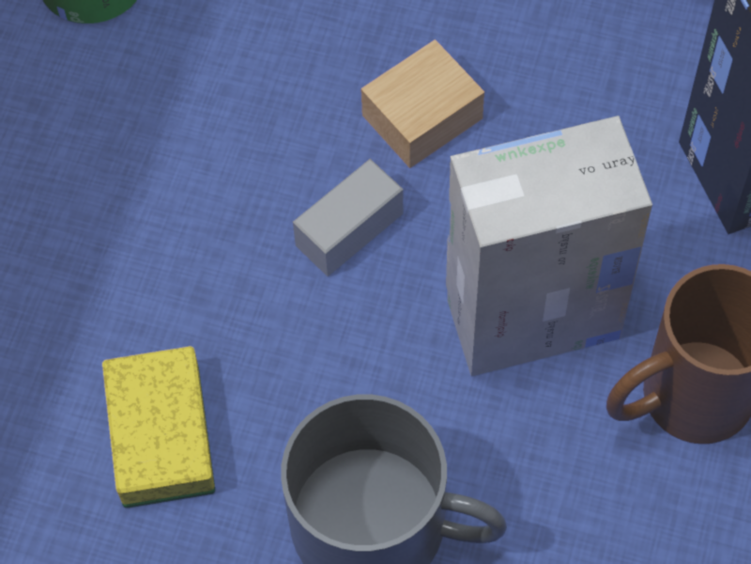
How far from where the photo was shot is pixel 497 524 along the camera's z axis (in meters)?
1.038

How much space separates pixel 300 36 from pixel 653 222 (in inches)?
10.62

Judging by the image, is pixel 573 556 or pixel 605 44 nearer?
pixel 573 556

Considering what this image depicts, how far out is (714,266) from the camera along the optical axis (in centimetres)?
105.6

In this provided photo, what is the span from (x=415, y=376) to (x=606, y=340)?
0.395ft

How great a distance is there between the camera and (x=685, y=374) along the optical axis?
3.432 feet

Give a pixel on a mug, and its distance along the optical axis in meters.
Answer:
(685, 383), 1.055 meters

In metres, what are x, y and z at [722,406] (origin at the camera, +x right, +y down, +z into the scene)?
(0.199, 0.071, 1.068)

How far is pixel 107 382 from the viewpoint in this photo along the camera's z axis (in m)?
1.114

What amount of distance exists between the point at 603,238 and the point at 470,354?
0.141 m

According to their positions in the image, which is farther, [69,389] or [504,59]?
[504,59]

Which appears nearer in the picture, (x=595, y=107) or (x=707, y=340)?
(x=707, y=340)

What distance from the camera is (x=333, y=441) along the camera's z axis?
109.4 centimetres

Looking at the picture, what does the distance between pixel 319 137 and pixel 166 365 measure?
198mm

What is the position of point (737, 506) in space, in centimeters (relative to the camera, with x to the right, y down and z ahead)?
(21.4, 13.3, 110.3)

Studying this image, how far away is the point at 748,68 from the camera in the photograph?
41.53 inches

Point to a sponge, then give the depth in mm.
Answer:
(158, 427), 1100 mm

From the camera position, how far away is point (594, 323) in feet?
3.674

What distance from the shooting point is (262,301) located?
116.8 cm
